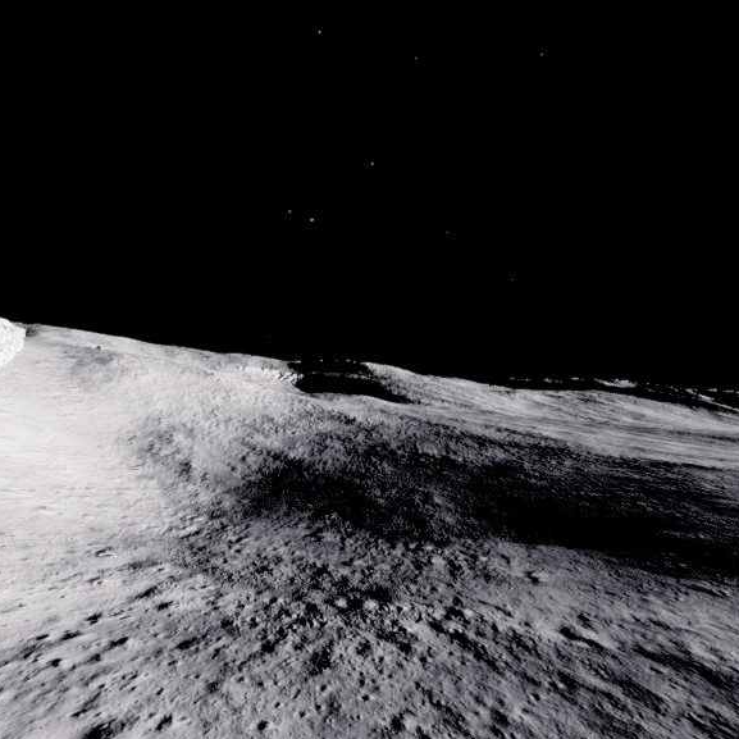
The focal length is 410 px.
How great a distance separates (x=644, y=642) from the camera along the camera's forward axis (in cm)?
1465

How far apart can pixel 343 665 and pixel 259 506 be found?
35049mm

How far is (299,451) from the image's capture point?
66843 millimetres

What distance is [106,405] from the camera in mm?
65505

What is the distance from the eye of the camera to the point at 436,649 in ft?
46.5

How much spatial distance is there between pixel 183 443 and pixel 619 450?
7546 centimetres

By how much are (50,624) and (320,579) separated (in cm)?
1266

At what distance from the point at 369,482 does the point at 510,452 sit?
28.6 meters

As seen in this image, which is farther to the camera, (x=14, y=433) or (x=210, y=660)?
(x=14, y=433)

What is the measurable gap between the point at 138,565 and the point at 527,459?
54.7 meters

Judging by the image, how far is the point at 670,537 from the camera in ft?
94.2

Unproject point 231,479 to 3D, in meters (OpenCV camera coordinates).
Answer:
(-18.11, 14.71, 54.48)

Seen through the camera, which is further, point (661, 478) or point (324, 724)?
point (661, 478)

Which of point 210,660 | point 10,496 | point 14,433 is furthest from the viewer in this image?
point 14,433

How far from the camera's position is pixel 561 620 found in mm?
16924

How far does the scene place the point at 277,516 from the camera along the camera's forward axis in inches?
1623

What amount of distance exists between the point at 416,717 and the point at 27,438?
53447mm

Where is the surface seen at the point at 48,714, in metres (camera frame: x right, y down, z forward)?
(-7.25, 7.83, 9.44)

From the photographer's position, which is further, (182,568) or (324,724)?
(182,568)

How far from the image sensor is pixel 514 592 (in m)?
20.8

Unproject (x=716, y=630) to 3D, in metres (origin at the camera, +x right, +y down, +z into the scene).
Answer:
(13.63, 10.31, 15.43)

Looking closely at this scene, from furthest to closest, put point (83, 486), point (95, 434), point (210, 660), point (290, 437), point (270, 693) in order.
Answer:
point (290, 437), point (95, 434), point (83, 486), point (210, 660), point (270, 693)

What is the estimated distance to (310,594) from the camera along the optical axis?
20.6 meters
